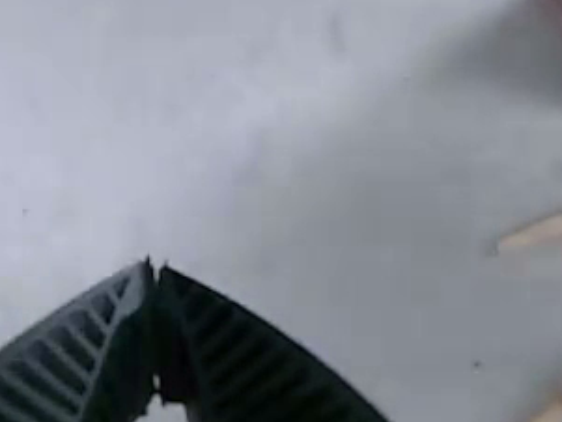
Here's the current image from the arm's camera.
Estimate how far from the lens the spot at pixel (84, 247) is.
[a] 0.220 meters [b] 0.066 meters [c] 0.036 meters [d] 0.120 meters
[a]
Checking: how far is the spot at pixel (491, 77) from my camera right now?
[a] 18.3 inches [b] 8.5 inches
[b]
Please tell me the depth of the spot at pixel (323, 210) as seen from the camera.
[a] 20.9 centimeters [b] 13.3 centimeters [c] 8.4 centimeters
[a]
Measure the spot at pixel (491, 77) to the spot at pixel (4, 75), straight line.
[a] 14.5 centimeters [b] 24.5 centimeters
[a]
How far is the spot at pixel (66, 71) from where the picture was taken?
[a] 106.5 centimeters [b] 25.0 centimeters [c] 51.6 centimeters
[b]
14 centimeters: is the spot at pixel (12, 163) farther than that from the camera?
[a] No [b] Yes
[b]
